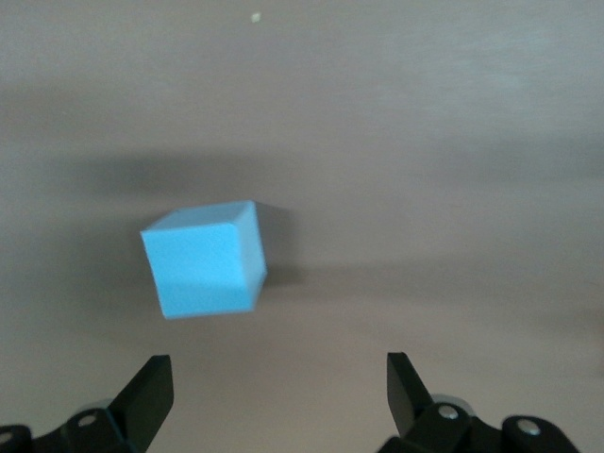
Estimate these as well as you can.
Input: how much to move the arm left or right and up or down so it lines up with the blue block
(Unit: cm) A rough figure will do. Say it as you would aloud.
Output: Left by five centimetres and up by four centimetres
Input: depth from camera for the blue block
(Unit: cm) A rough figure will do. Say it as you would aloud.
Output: Twenty-one centimetres
